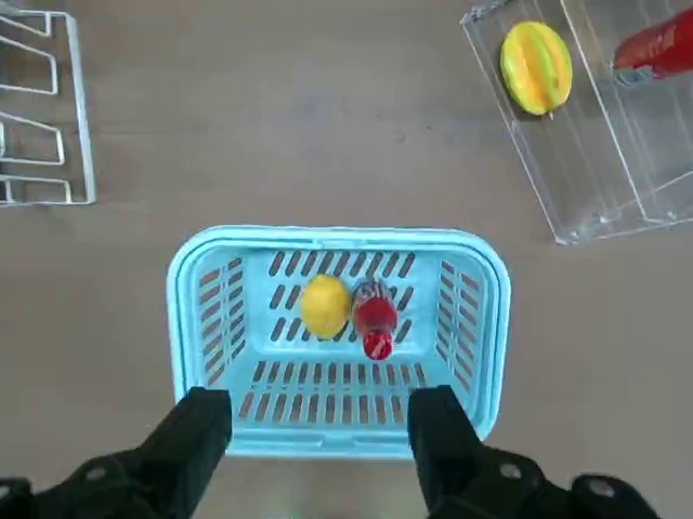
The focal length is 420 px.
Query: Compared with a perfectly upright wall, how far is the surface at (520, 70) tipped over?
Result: 68 deg.
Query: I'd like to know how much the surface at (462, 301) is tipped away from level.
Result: 84 deg.
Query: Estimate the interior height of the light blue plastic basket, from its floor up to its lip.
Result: 17.8 centimeters.
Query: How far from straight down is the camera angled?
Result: 11 deg.
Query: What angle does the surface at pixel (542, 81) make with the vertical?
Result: 37 deg.
